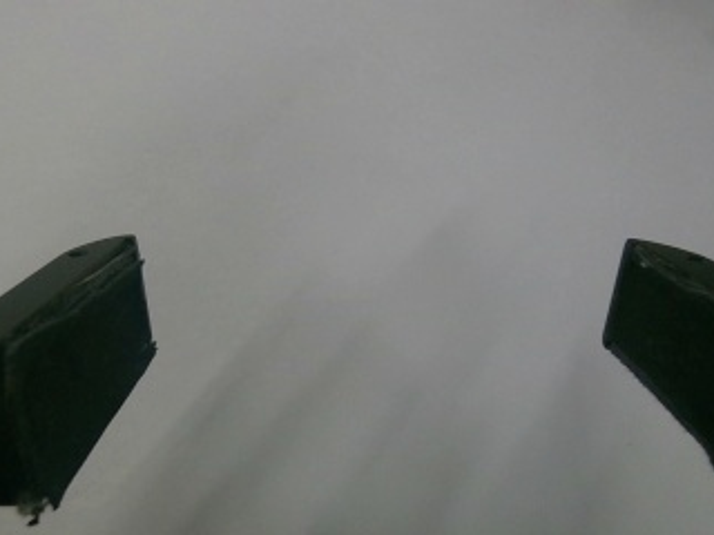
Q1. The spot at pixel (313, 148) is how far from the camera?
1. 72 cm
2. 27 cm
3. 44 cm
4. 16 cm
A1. 4.

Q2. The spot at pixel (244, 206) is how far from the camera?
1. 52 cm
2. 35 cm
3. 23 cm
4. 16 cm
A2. 4.

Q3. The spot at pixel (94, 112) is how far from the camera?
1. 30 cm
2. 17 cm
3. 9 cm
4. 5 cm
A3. 2.

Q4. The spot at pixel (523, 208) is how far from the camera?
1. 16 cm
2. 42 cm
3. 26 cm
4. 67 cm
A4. 1.

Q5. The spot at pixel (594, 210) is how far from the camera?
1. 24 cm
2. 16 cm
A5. 2.

